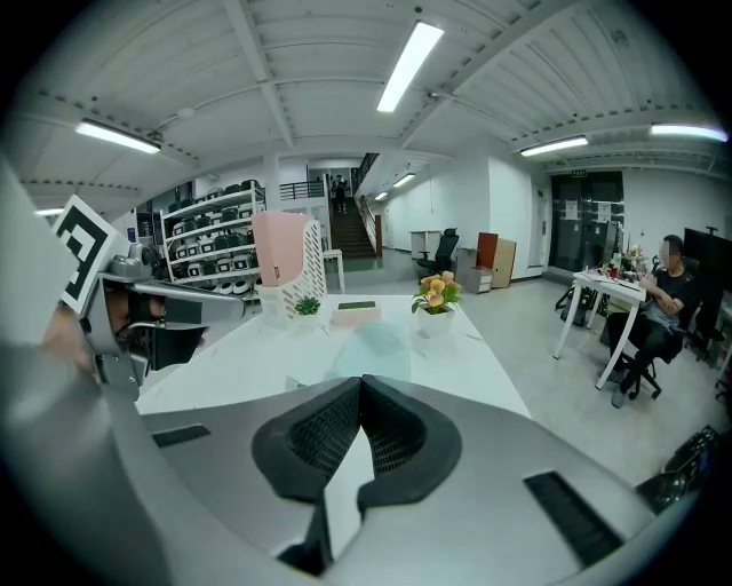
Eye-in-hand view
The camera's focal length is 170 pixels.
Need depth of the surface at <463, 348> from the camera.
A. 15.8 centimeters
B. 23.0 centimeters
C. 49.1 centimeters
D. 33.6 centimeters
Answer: D.
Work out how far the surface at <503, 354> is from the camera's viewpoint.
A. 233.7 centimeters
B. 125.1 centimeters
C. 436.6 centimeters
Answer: B.
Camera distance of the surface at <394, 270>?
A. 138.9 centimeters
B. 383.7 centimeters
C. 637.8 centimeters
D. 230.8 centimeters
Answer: B.
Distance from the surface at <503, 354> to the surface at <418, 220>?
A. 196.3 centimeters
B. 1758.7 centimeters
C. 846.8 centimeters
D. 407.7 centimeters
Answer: D.
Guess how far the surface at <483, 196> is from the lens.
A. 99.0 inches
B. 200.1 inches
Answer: A.
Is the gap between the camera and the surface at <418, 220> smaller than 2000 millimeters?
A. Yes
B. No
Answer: B.
